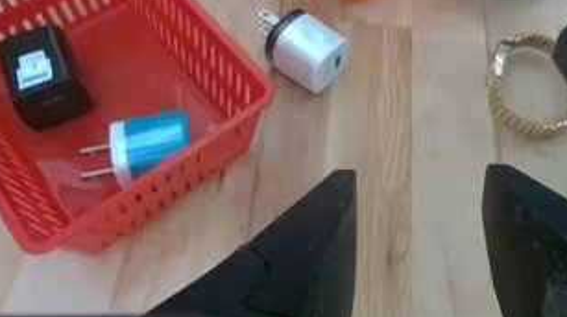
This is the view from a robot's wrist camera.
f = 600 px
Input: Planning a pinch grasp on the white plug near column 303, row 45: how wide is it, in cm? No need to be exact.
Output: around 5 cm
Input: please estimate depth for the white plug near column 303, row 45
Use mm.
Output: around 307 mm
